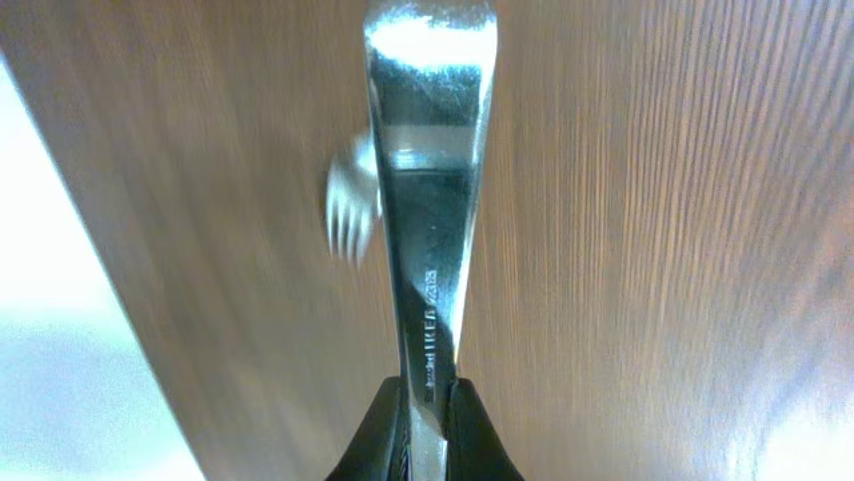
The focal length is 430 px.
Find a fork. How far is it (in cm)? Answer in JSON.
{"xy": [354, 206], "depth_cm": 21.9}
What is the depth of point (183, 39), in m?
0.21
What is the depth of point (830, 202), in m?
0.17
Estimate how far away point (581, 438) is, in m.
0.25
